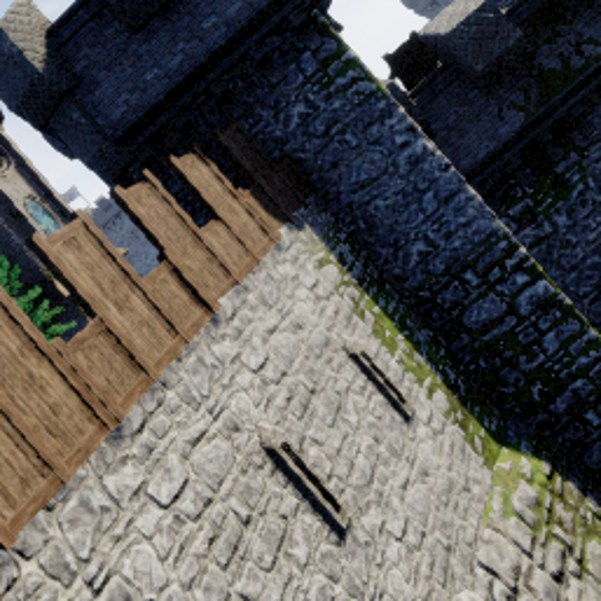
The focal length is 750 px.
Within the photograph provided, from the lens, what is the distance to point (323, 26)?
15411 mm

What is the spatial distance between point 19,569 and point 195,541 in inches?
85.7

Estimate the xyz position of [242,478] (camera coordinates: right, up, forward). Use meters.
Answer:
(-0.73, -2.08, 8.85)

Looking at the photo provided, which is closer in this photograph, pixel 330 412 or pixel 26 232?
pixel 330 412

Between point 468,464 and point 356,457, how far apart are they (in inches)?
134

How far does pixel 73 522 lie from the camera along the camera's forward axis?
660 centimetres

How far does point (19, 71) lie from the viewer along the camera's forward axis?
1375 centimetres

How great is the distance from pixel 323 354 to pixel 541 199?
11.8 metres

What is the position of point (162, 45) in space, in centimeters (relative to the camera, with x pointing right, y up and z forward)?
(-275, 503, 1447)

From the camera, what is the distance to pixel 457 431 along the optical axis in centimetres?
1420

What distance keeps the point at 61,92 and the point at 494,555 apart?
35.9 ft

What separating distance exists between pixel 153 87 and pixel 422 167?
5.61m

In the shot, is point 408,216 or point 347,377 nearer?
point 347,377

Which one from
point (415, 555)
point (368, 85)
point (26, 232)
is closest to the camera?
point (415, 555)

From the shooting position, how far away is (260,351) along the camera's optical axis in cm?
1069

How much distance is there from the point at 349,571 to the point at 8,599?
15.8 feet

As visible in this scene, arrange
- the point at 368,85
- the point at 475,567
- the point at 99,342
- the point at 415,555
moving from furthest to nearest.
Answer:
the point at 368,85, the point at 475,567, the point at 415,555, the point at 99,342

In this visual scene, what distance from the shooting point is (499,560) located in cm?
1227

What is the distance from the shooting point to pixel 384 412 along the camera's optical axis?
12508 millimetres

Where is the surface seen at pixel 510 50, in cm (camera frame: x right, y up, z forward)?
(494, 620, 2014)

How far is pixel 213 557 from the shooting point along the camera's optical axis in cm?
779

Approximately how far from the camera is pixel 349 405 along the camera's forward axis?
11.8 metres
